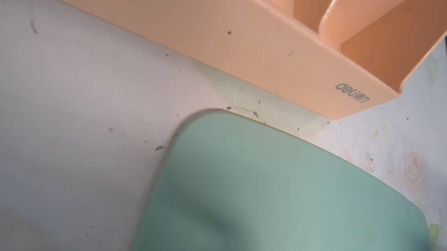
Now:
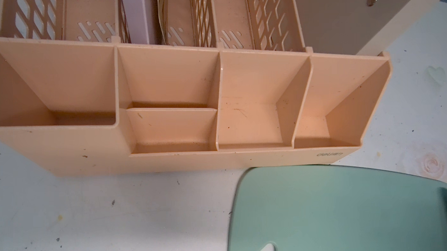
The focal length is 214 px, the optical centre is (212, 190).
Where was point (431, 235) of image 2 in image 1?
[401, 246]
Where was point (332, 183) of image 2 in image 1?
[327, 152]
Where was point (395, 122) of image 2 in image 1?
[396, 101]
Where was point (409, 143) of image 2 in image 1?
[402, 132]
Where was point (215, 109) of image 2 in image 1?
out of view
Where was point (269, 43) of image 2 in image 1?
out of view
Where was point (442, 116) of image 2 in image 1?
[428, 115]
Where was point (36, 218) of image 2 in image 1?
out of view
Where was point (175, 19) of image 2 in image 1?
out of view
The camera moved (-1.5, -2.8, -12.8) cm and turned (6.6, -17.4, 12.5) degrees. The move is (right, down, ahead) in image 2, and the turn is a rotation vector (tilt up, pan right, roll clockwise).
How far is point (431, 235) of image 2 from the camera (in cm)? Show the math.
In image 1: (401, 246)
Lens distortion: small
With the camera's turn undone = (401, 246) rotated by (-6.6, 17.4, -12.5) degrees = (595, 232)
Disparity in x = 595 - 431 = 164 px
Pixels from centre = 595 - 212 = 383 px
Depth = (focal length × move right - pixels from centre × move ahead) / disparity = (214 × (-1.5) - 383 × (-12.8)) / 164 = (-321 - (-4902.4)) / 164 = 4581.4 / 164 = 27.9 cm
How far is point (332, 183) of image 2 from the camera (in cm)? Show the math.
In image 1: (327, 152)
Lens distortion: small
With the camera's turn undone = (327, 152) rotated by (-6.6, 17.4, -12.5) degrees = (414, 134)
Disparity in x = 414 - 332 = 82 px
Pixels from centre = 414 - 212 = 202 px
Depth = (focal length × move right - pixels from centre × move ahead) / disparity = (214 × (-1.5) - 202 × (-12.8)) / 82 = (-321 - (-2585.6)) / 82 = 2264.6 / 82 = 27.6 cm
